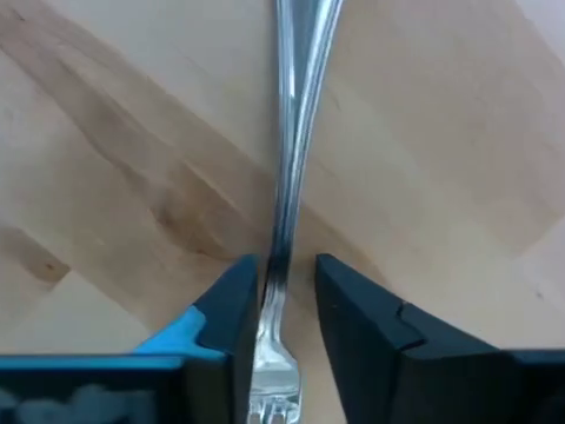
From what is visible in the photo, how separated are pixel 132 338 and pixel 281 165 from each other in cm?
6.5

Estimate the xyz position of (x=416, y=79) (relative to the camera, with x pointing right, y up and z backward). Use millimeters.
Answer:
(34, 34, -101)

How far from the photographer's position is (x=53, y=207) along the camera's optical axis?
0.097m

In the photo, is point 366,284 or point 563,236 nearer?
point 366,284

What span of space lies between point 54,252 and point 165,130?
0.045 meters

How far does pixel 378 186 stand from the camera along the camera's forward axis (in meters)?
0.106

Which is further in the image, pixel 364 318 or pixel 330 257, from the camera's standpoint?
pixel 330 257

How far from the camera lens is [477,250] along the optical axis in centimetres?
11.5

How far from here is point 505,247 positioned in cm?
11.6

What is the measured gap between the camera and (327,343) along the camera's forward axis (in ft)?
0.316

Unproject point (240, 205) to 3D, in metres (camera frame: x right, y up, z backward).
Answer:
(-0.011, 0.002, -0.103)

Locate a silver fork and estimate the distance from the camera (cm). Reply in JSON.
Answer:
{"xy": [290, 141], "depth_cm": 10.0}

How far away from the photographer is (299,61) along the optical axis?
0.314 feet

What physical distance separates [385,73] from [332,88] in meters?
0.014

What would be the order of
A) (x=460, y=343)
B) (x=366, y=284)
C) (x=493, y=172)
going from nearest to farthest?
(x=460, y=343), (x=366, y=284), (x=493, y=172)

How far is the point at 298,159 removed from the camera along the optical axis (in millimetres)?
101

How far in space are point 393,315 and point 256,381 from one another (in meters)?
0.058

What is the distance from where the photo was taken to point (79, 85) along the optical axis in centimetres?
9.1
